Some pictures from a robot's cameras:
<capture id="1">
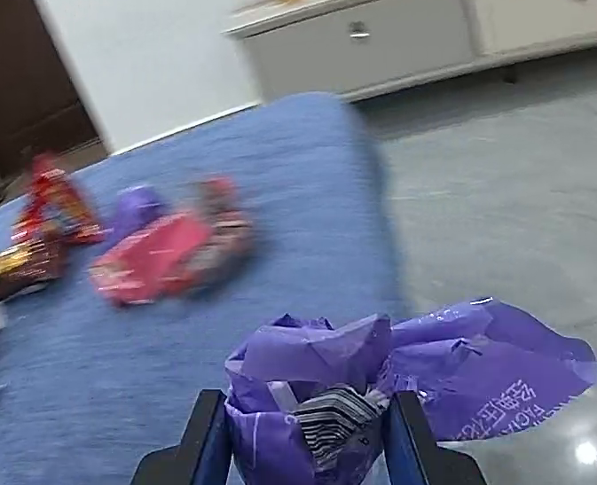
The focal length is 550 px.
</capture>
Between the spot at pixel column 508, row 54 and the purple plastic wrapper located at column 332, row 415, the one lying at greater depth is the spot at pixel column 508, row 54.
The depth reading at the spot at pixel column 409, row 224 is 113.6 centimetres.
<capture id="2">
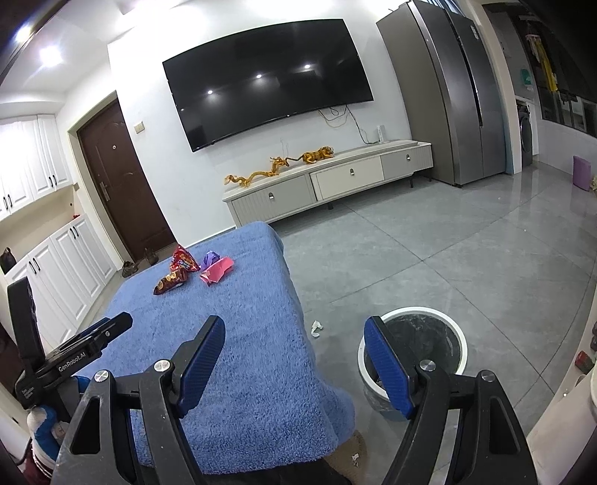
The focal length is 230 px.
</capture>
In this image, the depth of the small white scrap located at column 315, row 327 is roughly 89.4 centimetres.
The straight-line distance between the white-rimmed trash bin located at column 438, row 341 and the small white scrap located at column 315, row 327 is 51.4 centimetres.
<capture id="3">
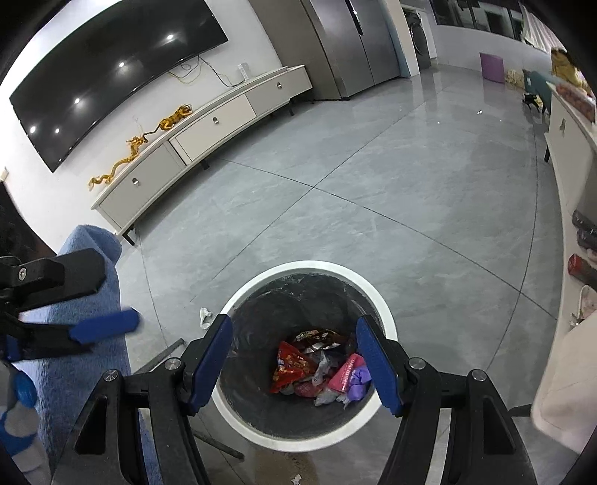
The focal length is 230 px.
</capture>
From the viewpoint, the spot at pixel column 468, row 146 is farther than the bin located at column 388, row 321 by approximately 48.5 centimetres.
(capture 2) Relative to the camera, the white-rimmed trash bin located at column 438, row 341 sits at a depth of 46.9 centimetres.
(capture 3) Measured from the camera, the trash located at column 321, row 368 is 36.6 centimetres away.
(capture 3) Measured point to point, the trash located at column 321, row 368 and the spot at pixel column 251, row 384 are 12.4 centimetres apart.
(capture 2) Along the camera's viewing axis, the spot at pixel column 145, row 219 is 221.6 centimetres out.
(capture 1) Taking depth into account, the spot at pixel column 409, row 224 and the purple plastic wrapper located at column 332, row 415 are 105.8 centimetres apart.
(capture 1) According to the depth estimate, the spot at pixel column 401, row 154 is 137.7 centimetres from the camera.
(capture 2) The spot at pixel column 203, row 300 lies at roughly 43.4 centimetres from the camera.
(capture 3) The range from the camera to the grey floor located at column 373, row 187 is 76.1 centimetres.
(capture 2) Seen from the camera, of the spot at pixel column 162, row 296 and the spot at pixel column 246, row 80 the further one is the spot at pixel column 246, row 80.
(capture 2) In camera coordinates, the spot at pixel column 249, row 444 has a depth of 18.0 centimetres.
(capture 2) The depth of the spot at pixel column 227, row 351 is 30.3 centimetres.
